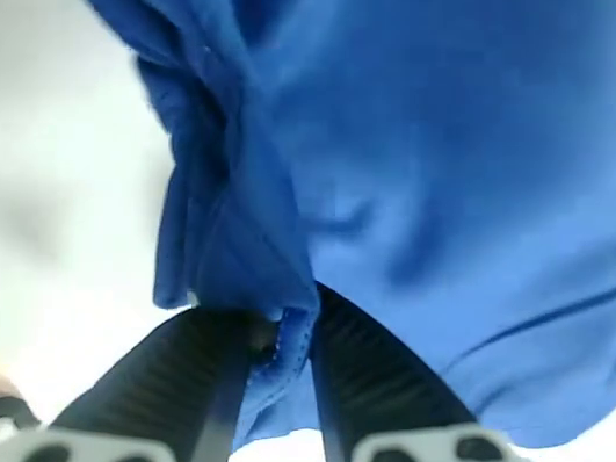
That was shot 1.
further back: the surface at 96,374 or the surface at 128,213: surface at 96,374
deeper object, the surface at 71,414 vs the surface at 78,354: surface at 78,354
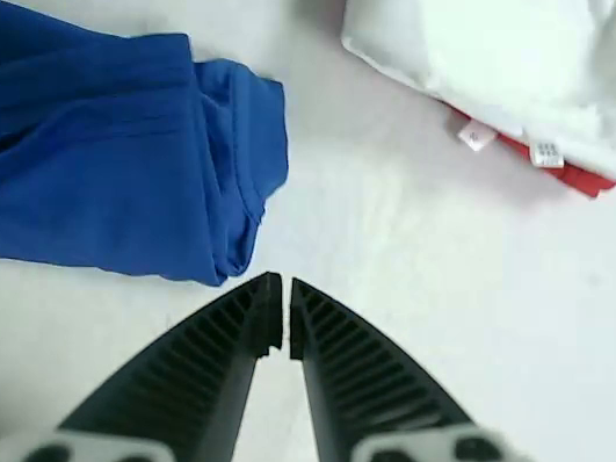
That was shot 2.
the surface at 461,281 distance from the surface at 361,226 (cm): 6.0
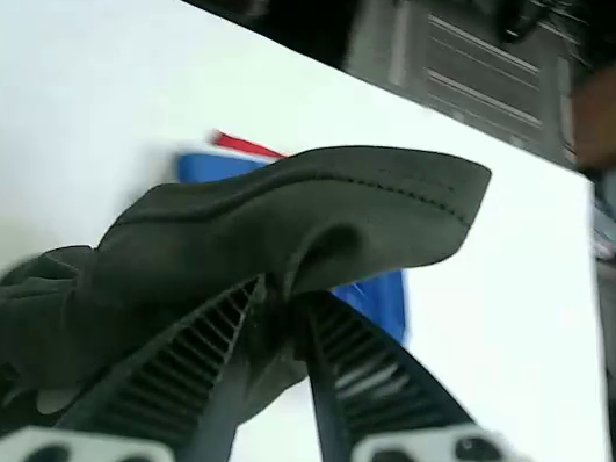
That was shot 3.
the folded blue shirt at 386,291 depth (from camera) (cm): 34.4
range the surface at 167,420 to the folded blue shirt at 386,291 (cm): 26.8
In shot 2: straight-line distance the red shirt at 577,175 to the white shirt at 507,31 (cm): 7.4
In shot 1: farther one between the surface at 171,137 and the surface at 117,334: surface at 117,334
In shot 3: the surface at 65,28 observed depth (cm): 39.6
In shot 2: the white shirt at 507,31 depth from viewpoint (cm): 21.3
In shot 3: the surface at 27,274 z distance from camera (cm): 32.2
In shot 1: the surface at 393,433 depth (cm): 8.2
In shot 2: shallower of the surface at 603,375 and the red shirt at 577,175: red shirt at 577,175
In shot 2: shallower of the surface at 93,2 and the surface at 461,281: surface at 93,2
